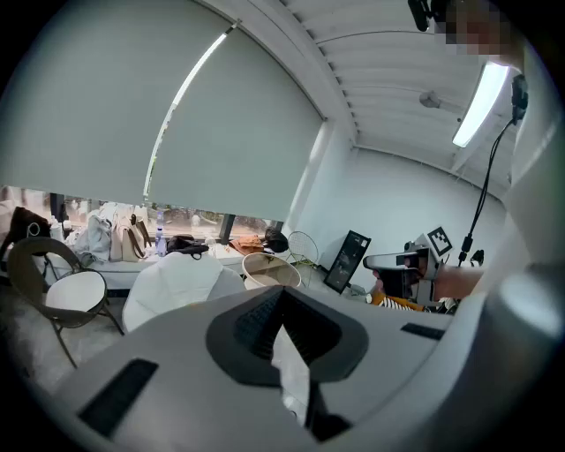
| line length the spot at (199, 252) to the white seat at (181, 278) | 0.23 m |
| measured depth of the white seat at (181, 278) | 0.73 m |
| the spot at (369, 144) vs the spot at (206, 131) depth delta | 1.30 m |
| d(the spot at (346, 279), the spot at (369, 144)) | 2.63 m |
| distance from camera to the spot at (199, 252) | 0.89 m |
| the spot at (206, 131) → the spot at (326, 283) length | 2.67 m |
| lens-to-spot at (388, 130) distance | 1.61 m |
| 3D distance between the spot at (388, 130) and the spot at (309, 215) | 2.08 m |
